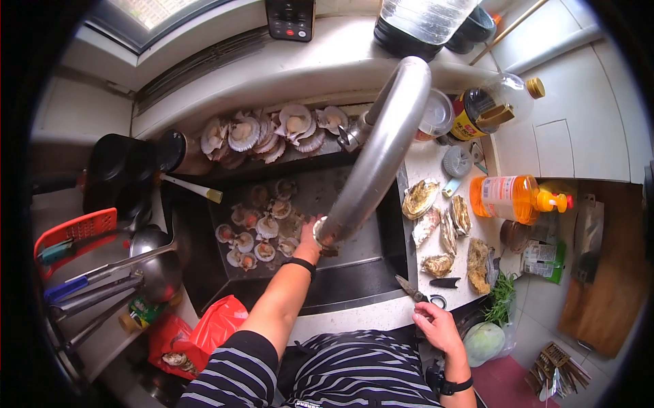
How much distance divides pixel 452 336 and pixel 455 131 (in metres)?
0.44

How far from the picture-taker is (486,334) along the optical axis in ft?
1.54

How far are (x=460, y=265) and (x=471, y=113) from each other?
38.4cm

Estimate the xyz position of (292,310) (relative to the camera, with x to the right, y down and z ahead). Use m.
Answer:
(-0.079, 0.168, 0.327)

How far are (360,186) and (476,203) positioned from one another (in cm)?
47.6

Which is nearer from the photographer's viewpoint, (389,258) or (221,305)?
(221,305)

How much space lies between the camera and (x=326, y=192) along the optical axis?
67.4 cm

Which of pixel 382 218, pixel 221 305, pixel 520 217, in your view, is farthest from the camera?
pixel 382 218

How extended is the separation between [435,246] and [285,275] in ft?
1.16

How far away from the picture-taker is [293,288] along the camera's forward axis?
35.8 cm

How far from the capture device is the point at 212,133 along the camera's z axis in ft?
1.10

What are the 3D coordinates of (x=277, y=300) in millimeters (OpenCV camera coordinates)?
(-98, 139, 304)

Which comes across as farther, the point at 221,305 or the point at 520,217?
the point at 221,305

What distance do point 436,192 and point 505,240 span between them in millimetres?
315

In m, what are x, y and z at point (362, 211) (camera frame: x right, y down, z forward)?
(0.014, -0.001, 0.128)

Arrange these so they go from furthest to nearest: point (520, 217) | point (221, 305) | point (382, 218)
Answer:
1. point (382, 218)
2. point (221, 305)
3. point (520, 217)

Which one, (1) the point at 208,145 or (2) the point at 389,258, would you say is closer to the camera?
(1) the point at 208,145

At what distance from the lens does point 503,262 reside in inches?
19.20

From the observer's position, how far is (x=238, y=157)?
384 mm

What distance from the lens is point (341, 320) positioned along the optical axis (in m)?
0.48

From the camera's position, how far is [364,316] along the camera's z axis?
0.48 metres

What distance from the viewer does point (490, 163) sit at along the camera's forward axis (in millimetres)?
436

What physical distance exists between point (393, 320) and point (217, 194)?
21.34 inches
